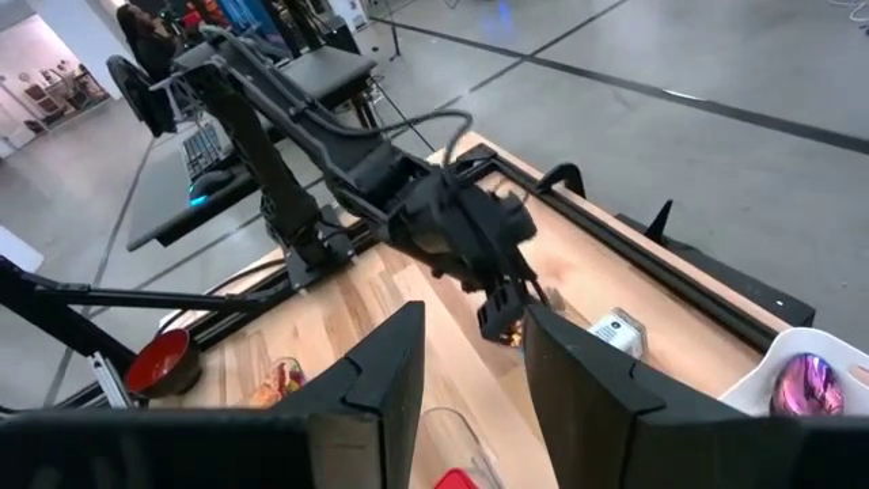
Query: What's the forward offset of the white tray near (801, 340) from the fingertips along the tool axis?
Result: roughly 21 cm
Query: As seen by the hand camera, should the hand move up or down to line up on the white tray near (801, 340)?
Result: down
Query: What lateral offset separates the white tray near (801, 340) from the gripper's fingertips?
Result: right 29 cm
